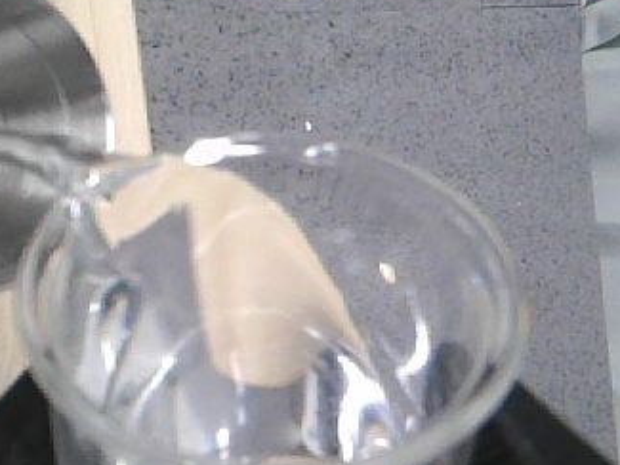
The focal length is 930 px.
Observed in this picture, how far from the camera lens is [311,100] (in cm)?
40.1

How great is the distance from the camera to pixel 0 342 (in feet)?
0.938

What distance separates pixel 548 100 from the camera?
1.740 feet

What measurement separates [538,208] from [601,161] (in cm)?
7.2

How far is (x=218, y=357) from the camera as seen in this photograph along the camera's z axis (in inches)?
5.72

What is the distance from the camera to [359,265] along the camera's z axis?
0.171m

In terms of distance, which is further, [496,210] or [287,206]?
[496,210]

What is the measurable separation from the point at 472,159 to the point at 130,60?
22.4 centimetres

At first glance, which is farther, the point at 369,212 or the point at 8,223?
the point at 369,212

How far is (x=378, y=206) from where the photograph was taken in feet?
0.629

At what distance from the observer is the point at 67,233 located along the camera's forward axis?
4.23 inches

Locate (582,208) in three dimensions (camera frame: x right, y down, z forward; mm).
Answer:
(160, -15, 559)

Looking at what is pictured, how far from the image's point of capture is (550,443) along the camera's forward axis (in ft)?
0.305

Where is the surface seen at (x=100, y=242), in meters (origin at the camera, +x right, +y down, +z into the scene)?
(-0.026, 0.001, 0.113)

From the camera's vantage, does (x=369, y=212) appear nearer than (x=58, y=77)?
No

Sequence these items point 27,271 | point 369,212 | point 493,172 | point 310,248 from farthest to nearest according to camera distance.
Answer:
1. point 493,172
2. point 369,212
3. point 310,248
4. point 27,271

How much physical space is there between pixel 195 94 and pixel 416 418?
240 millimetres

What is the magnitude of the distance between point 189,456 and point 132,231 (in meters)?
0.032

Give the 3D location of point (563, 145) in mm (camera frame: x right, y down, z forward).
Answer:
(145, -50, 542)

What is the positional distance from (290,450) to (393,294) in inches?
1.58

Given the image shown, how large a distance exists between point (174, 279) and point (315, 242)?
0.040 m

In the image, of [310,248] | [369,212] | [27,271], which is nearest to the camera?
[27,271]

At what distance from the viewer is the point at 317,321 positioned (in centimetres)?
15.5
